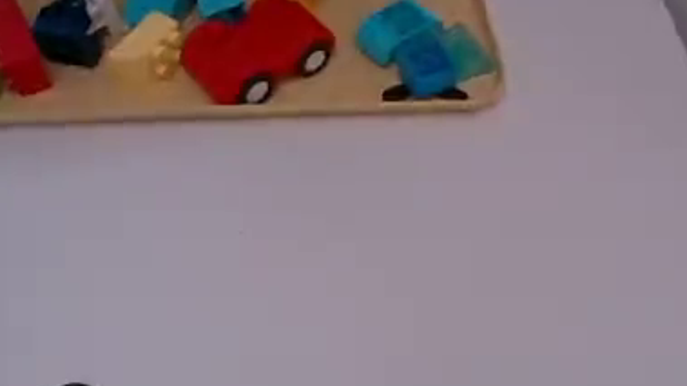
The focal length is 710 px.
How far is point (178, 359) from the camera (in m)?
0.372
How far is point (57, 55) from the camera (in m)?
0.459
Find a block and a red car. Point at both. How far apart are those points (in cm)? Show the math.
Block: pixel (383, 29), depth ≈ 50.9 cm
Red car: pixel (238, 60), depth ≈ 46.1 cm
Offset in the image plane ≈ 9.4 cm
Depth offset = 50.9 - 46.1 = 4.8 cm
Distance = √(offset in the image plane² + depth offset²) = √(9.4² + 4.8²) = 10.6 cm
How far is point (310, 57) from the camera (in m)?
0.491
